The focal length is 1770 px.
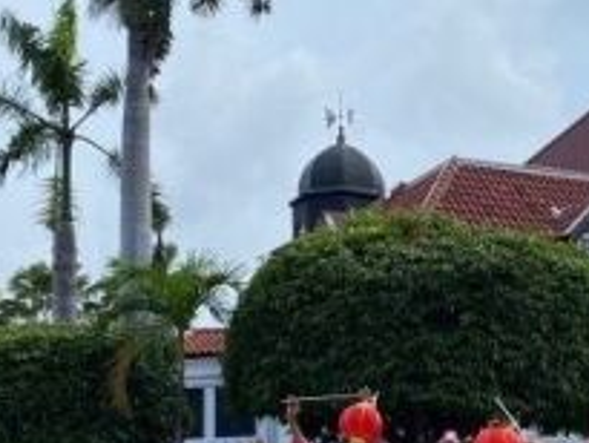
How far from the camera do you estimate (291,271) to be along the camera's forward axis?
87.9 feet

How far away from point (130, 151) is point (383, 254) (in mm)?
5642

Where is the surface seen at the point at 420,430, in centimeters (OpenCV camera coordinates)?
(186, 306, 2587)

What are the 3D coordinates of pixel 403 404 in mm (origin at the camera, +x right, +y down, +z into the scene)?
(1558, 2605, 25180)

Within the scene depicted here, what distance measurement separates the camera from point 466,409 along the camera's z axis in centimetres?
2501

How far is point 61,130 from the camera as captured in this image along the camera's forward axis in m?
32.4

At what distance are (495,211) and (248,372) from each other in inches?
396

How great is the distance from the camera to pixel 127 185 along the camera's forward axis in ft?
97.6

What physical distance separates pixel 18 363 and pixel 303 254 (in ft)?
27.9

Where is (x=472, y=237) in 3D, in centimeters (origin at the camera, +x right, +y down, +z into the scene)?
(266, 23, 2635)

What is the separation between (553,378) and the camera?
2541 cm

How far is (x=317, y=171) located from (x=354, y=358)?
60.9 feet

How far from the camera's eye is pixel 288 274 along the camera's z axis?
2680 cm

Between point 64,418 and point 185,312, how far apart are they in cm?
705

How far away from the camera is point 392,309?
83.7ft

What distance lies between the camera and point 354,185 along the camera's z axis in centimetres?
4330

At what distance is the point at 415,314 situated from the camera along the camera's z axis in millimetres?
25392
